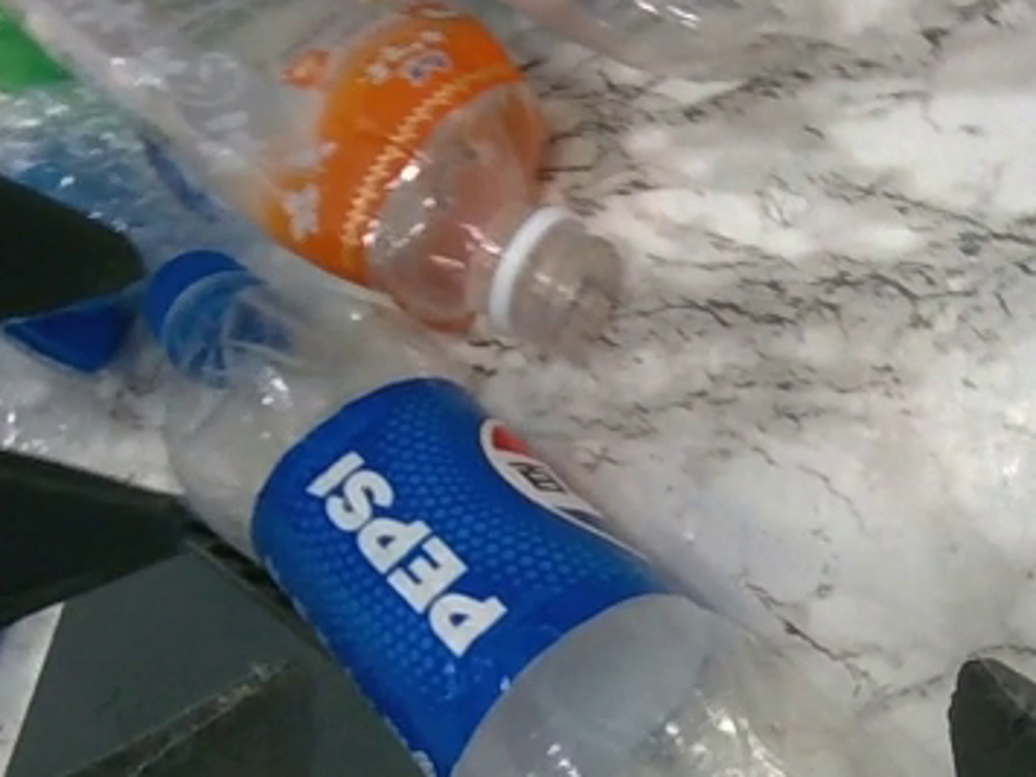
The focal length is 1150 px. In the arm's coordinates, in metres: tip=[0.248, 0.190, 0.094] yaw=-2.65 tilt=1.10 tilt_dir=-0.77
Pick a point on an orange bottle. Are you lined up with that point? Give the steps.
Orange bottle: pixel (339, 103)
Going straight down, the gripper lands at: (870, 693)
Error right in the image ≈ -0.091 m
Error up in the image ≈ 0.123 m
Image right, in the arm's axes = (cos(yaw), sin(yaw)) = (cos(-2.65), sin(-2.65)) = (-0.882, -0.472)
Image up, in the arm's axes = (-sin(yaw), cos(yaw)) = (0.472, -0.882)
Move = error right · image right + error up · image up = -0.091 · (-0.882, -0.472) + 0.123 · (0.472, -0.882) = (0.138, -0.066) m
New position = tip + move = (0.248, 0.190) + (0.138, -0.066) = (0.386, 0.124) m
Length of the move = √(0.138² + (-0.066)²) = 0.153 m
Lined up (within 0.02 m)? 0.153 ≥ 0.02, so no
